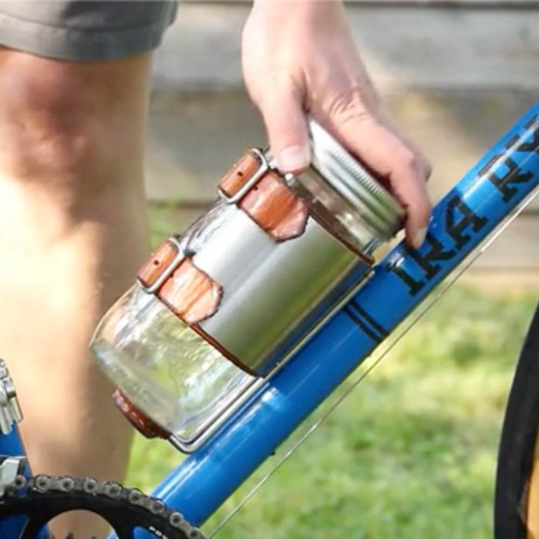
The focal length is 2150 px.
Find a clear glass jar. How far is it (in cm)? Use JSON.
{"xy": [246, 285], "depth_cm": 123.6}
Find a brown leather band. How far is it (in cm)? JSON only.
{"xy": [266, 199], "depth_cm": 123.3}
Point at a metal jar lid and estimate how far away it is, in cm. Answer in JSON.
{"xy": [355, 183], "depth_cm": 122.1}
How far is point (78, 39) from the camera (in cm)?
143.7
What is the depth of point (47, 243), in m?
1.488
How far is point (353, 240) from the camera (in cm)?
124.9
